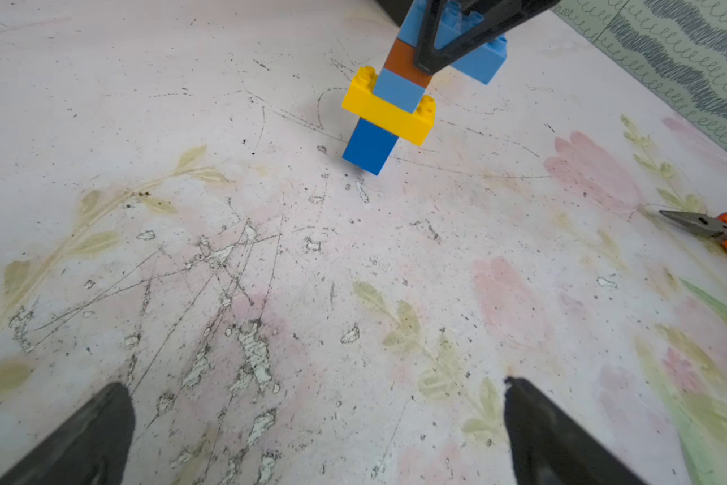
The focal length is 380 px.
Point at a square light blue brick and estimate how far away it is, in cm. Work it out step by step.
Position in the image: (394, 89)
Opposite edges: (376, 80), (419, 101)
Apparent size = sqrt((419 - 376)^2 + (101 - 80)^2) = 48 px
Physical size: about 3.2 cm
Depth = focal length * physical size / apparent size = 380 * 3.2 / 48 = 25.3 cm
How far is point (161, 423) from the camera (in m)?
0.195
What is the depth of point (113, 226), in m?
0.247
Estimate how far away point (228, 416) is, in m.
0.203
